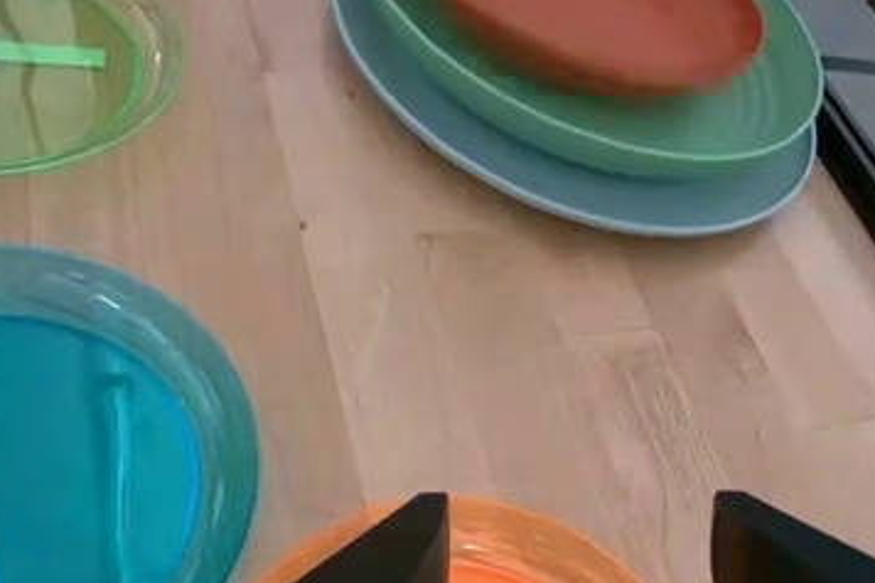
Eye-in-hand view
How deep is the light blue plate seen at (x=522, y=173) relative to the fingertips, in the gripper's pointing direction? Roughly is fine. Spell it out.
Ten inches
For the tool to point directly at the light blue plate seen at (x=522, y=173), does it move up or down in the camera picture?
Up
